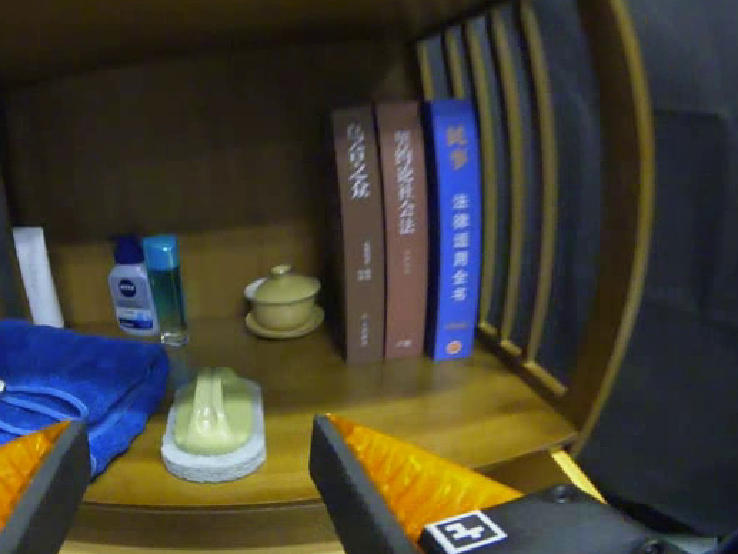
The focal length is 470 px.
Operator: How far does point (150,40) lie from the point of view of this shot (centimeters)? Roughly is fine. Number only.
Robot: 34
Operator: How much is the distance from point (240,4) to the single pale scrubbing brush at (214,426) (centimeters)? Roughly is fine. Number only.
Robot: 36
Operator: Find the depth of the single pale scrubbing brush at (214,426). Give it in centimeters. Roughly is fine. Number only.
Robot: 29
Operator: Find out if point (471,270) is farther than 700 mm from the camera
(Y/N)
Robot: N
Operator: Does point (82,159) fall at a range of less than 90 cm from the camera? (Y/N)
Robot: Y
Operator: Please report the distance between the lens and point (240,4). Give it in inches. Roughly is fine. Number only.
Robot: 11
